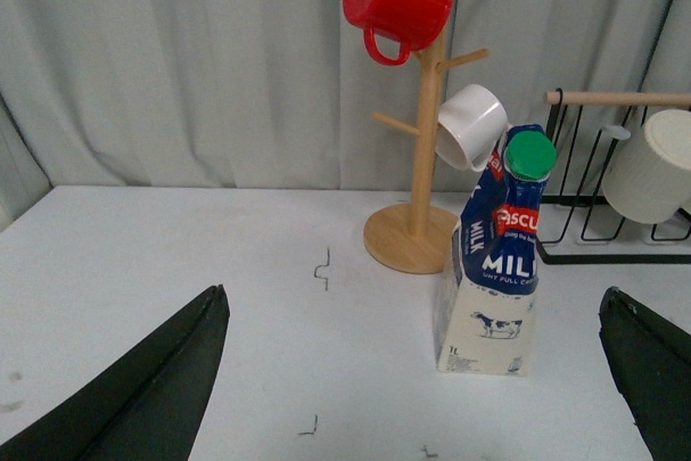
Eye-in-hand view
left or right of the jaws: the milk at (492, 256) right
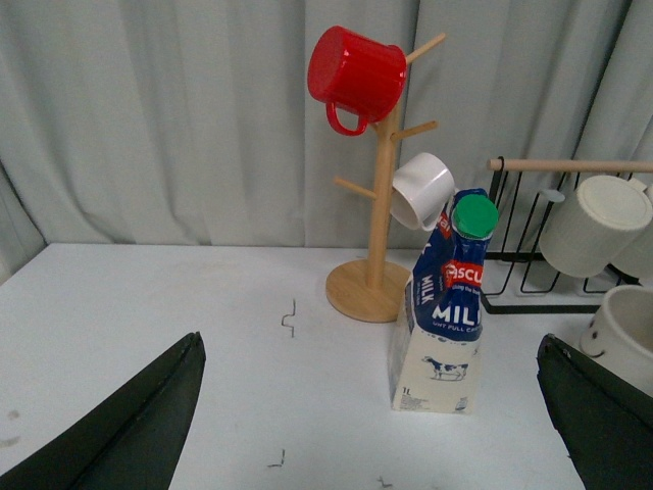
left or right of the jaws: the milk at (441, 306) right
